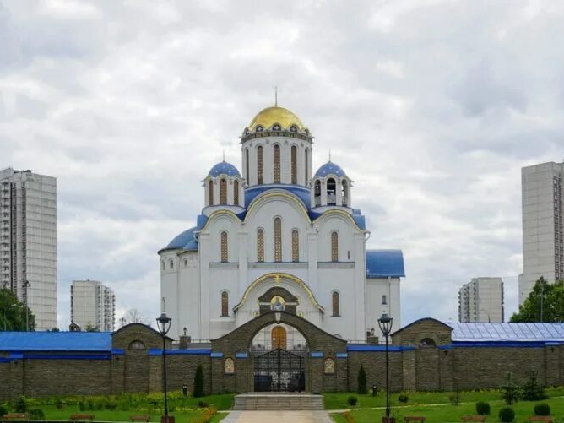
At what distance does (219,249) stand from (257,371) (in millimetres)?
17476

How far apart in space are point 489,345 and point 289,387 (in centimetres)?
846

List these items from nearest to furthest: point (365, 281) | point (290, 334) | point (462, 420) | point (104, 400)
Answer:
point (462, 420) → point (104, 400) → point (290, 334) → point (365, 281)

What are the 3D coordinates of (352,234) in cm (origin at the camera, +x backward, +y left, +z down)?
(-6597, -393, 127)

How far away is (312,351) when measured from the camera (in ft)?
160

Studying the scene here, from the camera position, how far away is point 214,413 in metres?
41.2

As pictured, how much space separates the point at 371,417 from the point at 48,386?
15.7 metres

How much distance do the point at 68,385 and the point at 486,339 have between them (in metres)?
17.4

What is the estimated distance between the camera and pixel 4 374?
47.8 meters

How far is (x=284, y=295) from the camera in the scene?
2498 inches

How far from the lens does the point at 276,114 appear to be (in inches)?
2798

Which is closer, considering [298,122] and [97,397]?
[97,397]

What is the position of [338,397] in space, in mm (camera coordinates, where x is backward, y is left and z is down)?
(-46359, -2233, 7279)

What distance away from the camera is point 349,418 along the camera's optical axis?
3720cm

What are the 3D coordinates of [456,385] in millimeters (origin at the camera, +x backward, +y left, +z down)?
(-48882, -7210, 7192)

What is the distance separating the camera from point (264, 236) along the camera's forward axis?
2577 inches

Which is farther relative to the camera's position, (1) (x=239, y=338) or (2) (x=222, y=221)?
(2) (x=222, y=221)

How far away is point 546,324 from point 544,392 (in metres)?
9.48

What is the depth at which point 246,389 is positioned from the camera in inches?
1896

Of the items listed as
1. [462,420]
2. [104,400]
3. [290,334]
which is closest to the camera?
[462,420]

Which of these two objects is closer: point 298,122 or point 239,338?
point 239,338

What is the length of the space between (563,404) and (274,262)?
28.1m

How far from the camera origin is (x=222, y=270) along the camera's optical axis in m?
65.2
